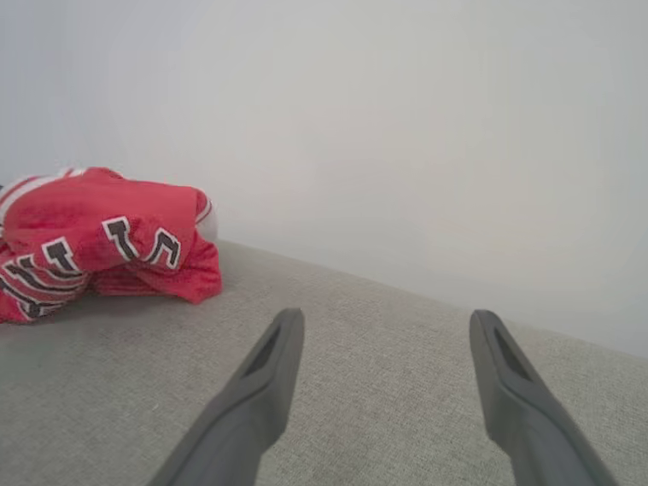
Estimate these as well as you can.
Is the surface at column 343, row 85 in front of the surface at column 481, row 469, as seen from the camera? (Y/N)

N.

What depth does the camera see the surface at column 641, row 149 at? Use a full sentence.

The image puts the surface at column 641, row 149 at a depth of 0.306 m.

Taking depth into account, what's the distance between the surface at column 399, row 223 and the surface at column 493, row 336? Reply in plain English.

Straight-line distance, the surface at column 399, row 223 to the surface at column 493, row 336: 0.376 m.

